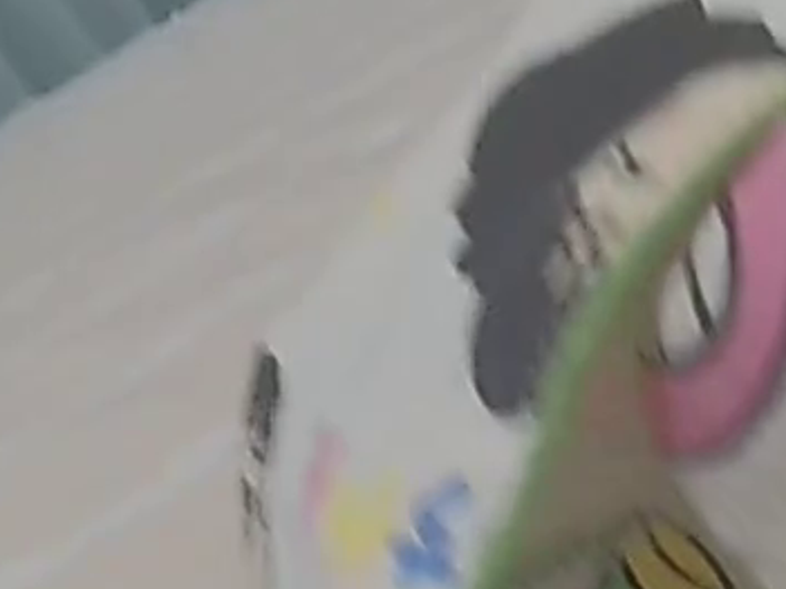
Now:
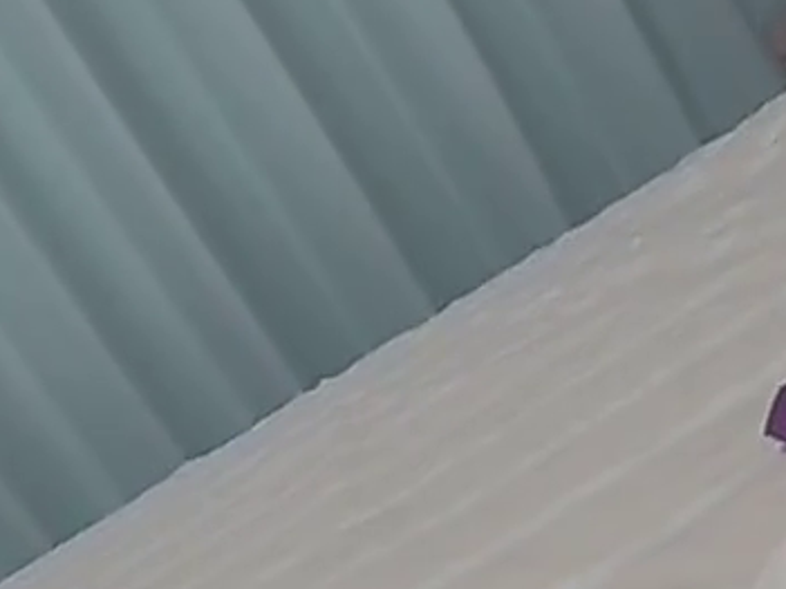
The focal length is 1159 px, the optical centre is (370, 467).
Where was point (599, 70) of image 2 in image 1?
out of view
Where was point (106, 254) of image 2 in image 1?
out of view
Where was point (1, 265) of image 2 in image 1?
out of view
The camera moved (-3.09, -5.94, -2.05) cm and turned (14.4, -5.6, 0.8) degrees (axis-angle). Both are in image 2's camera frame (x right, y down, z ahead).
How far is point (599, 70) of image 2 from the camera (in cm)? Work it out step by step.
Same point in image 1: out of view, so can't triangulate
Depth ≈ 142.4 cm
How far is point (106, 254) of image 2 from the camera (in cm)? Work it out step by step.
Same point in image 1: out of view, so can't triangulate
Depth ≈ 141.3 cm
